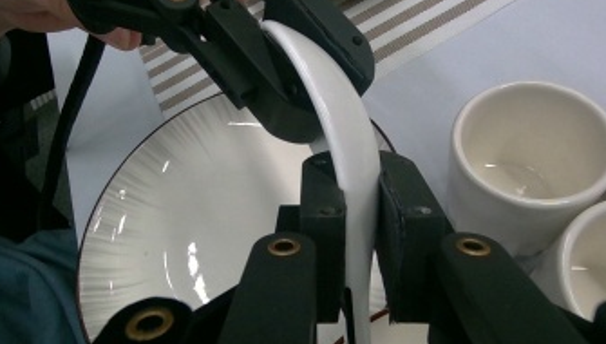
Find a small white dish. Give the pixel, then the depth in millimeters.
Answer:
(344, 152), 80 millimeters

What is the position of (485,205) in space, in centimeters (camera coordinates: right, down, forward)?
(7.5, 1.4, 15.8)

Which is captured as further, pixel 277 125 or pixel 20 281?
pixel 20 281

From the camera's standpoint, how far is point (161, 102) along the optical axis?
1.070ft

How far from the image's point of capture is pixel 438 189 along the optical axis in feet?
0.745

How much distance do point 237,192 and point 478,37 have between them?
0.666 feet

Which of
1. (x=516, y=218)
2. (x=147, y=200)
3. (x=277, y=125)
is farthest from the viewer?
(x=147, y=200)

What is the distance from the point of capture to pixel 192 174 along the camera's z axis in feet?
0.853

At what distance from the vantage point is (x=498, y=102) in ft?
0.573

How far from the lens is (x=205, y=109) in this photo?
257mm

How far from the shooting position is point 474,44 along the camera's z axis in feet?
0.895

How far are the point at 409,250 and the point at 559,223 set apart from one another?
0.111 metres

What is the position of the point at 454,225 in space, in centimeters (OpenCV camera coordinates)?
(8.1, 2.8, 20.7)

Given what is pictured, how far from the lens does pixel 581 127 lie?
0.162m

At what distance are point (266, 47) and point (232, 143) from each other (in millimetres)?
168

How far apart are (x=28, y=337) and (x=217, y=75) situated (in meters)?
0.267

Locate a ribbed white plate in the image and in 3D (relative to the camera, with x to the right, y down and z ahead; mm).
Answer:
[165, 223], at (-85, 32, 249)

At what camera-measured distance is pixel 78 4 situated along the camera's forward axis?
0.334 feet
